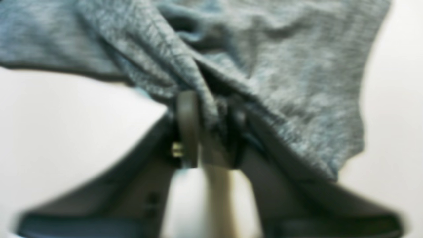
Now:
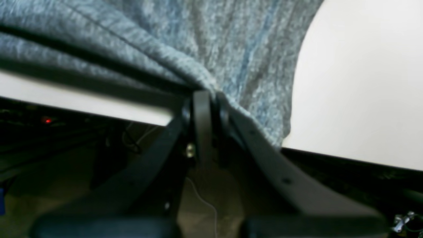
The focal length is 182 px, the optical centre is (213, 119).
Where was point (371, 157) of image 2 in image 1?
out of view
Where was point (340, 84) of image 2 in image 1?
[415, 221]
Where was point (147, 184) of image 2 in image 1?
on the gripper
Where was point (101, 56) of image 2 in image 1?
moved
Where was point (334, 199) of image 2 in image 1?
on the gripper
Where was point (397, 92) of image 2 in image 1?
out of view
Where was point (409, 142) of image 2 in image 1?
out of view
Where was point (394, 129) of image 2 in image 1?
out of view
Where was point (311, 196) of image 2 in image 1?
on the gripper
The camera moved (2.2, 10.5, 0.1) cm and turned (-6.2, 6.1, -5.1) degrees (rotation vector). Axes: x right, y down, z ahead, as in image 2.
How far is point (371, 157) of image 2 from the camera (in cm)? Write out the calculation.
In image 1: out of view, so can't triangulate
Estimated depth ≈ 16.7 cm
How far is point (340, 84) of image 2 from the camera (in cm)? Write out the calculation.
In image 1: (415, 221)
Lens distortion: too large to triangulate
Estimated depth ≈ 15.6 cm
